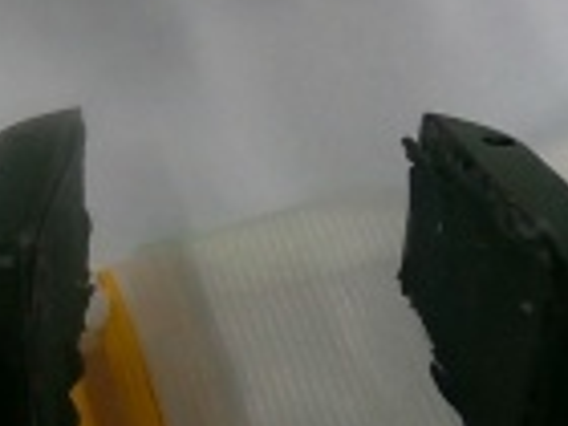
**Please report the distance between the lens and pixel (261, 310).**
135 millimeters

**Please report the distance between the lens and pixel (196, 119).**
149 millimeters

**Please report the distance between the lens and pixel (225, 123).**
149 millimeters

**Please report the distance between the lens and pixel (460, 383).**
92 millimeters

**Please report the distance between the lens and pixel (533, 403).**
78 millimeters

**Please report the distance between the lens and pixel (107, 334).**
128 millimeters

